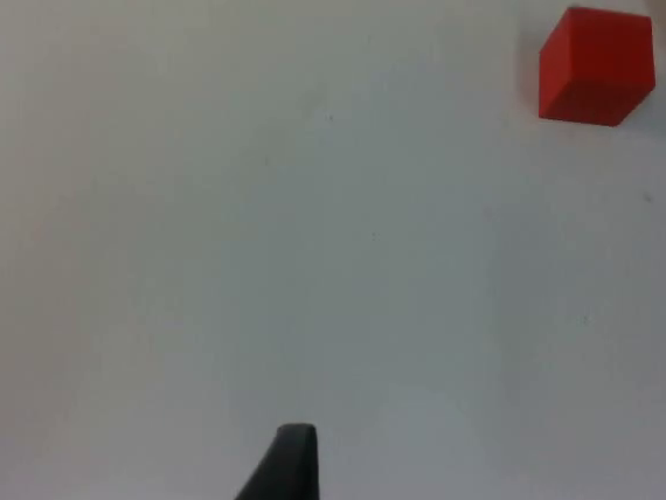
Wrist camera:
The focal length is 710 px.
Measured from the camera, the spot at pixel <282, 311> is 0.396 m away.
In this image, the depth of the spot at pixel <202, 123> is roughly 0.431 m.
From the camera, the spot at pixel <380, 67> is more distant than the spot at pixel <162, 313> by 0.068 m.
From the viewpoint of this photo, the red cube seen at <596, 67> is 0.411 m away.
The red cube seen at <596, 67> and the spot at pixel <202, 123> are 0.229 m apart.
Seen from the camera, the spot at pixel <289, 201> lies at a depth of 0.419 m.
The camera is separated from the spot at pixel <186, 89> by 0.438 m.
In this image, the depth of the spot at pixel <310, 21> is roughly 0.464 m.
